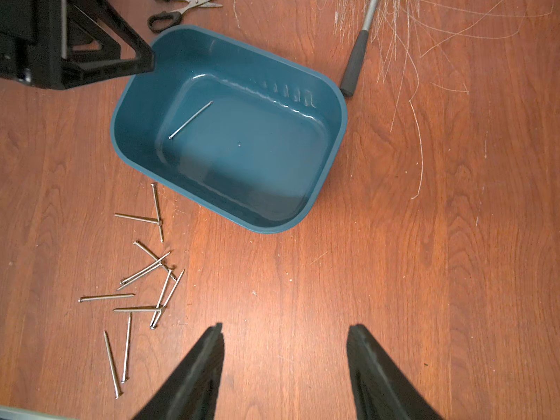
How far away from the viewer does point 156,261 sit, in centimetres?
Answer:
30.0
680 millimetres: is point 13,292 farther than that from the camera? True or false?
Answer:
False.
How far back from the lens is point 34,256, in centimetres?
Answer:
33.1
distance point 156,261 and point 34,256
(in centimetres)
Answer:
17.9
